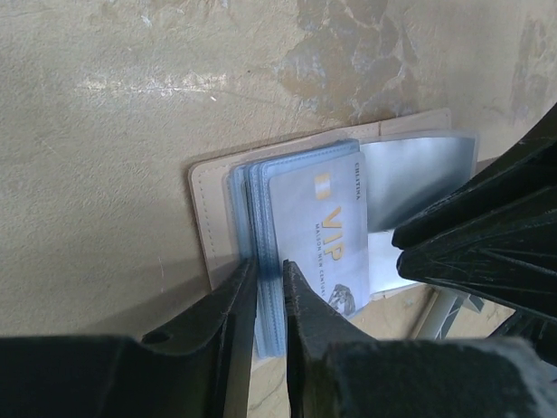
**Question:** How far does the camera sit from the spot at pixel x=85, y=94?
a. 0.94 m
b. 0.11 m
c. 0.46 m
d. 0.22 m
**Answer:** b

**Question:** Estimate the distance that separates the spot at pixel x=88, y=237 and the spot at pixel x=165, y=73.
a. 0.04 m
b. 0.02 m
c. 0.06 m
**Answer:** c

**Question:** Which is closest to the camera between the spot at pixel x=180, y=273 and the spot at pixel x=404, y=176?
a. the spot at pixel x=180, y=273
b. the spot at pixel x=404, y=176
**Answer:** a

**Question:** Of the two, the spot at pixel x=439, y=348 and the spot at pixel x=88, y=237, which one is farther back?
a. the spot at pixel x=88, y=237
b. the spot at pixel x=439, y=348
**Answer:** a

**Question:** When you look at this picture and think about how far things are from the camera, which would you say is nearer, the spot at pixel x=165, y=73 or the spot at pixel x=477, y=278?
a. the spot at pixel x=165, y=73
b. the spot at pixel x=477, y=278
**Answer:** a

